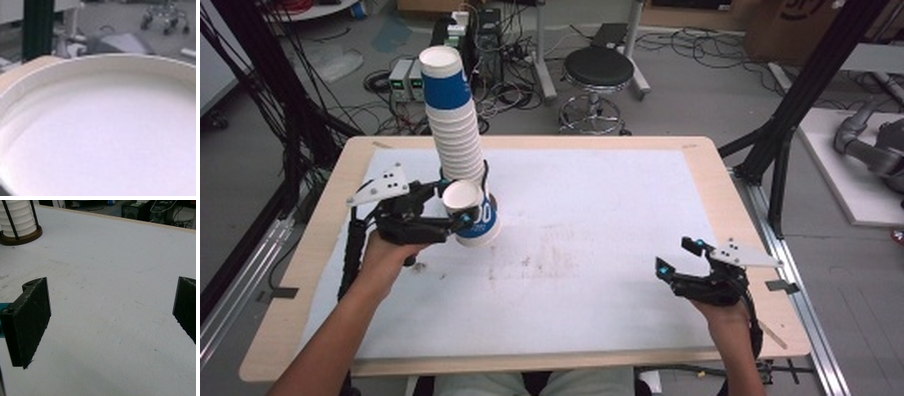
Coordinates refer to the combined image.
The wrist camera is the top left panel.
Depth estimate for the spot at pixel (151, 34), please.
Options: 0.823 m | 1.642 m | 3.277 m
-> 3.277 m
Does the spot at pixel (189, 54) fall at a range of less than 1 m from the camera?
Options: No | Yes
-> No
